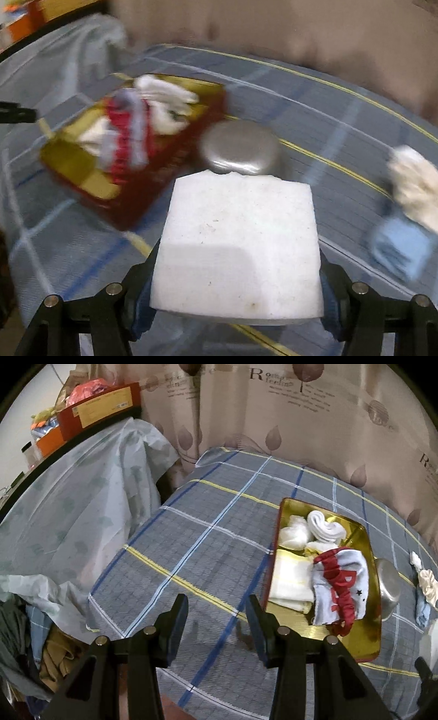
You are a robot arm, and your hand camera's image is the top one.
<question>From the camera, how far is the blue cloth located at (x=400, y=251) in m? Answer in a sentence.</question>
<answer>From the viewpoint of this photo, the blue cloth located at (x=400, y=251) is 0.158 metres away.</answer>
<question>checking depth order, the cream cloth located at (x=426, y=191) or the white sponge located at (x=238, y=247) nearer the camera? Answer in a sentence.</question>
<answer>Depth-wise, of the cream cloth located at (x=426, y=191) and the white sponge located at (x=238, y=247), the nearer is the white sponge.</answer>
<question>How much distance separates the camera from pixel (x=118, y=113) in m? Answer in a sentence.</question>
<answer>The distance from the camera to pixel (x=118, y=113) comes out to 0.255 metres.</answer>
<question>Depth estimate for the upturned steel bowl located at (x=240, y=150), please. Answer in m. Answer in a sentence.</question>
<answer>By my estimate, the upturned steel bowl located at (x=240, y=150) is 0.237 metres from the camera.</answer>
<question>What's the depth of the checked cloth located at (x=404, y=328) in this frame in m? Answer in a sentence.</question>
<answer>In camera coordinates, the checked cloth located at (x=404, y=328) has a depth of 0.048 metres.</answer>
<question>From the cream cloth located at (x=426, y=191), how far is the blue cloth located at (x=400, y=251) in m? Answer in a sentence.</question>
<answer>Between the cream cloth located at (x=426, y=191) and the blue cloth located at (x=400, y=251), the distance is 0.075 metres.</answer>
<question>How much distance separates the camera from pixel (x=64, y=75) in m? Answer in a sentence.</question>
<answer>In this image, the depth of pixel (x=64, y=75) is roughly 0.700 metres.</answer>
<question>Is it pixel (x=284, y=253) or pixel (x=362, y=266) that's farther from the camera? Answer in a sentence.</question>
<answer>In terms of distance to the camera, between pixel (x=284, y=253) and pixel (x=362, y=266) the larger belongs to pixel (x=362, y=266).</answer>
